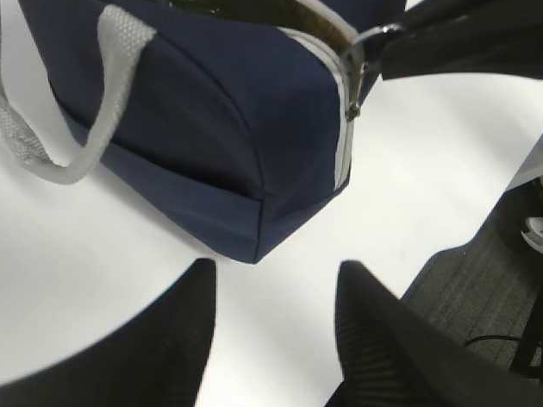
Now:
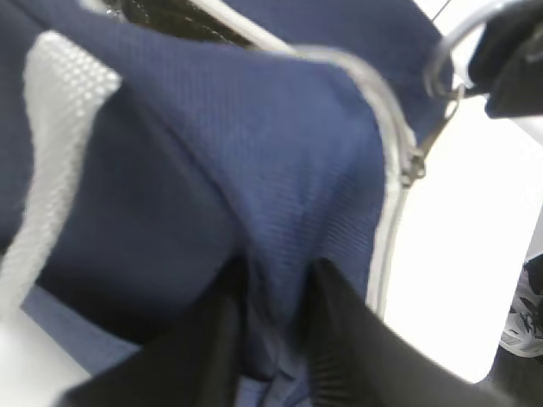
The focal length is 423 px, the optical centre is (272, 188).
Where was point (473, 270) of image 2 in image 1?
[476, 162]
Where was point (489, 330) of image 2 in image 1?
[479, 212]
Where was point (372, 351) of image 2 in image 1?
on the gripper
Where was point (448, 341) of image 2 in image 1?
[438, 218]
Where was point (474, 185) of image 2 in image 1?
[497, 86]
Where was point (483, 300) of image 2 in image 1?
[479, 188]
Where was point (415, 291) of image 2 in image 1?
[417, 177]
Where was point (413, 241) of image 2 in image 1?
[423, 134]
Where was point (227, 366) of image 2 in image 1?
on the gripper
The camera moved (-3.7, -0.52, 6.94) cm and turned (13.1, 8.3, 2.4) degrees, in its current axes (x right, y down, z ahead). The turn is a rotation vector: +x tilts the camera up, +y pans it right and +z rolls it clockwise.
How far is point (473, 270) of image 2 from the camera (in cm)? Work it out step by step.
Same point in image 1: (476, 162)
Lens distortion: small
Without the rotation = (476, 162) rotated by (-13.1, -8.3, -2.4) degrees = (407, 251)
Parallax in x = 407 - 473 = -66 px
Pixels from centre = 407 - 272 = 135 px
Depth = (focal length * move right - pixels from centre * move ahead) / parallax = (423 * (-3.7) - 135 * 6.94) / (-66) = (-1565.1 - 936.9) / (-66) = -2502 / (-66) = 37.9 cm
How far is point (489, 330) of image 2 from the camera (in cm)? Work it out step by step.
Same point in image 1: (479, 212)
Lens distortion: small
Without the rotation = (479, 212) rotated by (-13.1, -8.3, -2.4) degrees = (416, 300)
Parallax in x = 416 - 489 = -73 px
Pixels from centre = 416 - 272 = 144 px
Depth = (focal length * move right - pixels from centre * move ahead) / parallax = (423 * (-3.7) - 144 * 6.94) / (-73) = (-1565.1 - 999.36) / (-73) = -2564.46 / (-73) = 35.1 cm
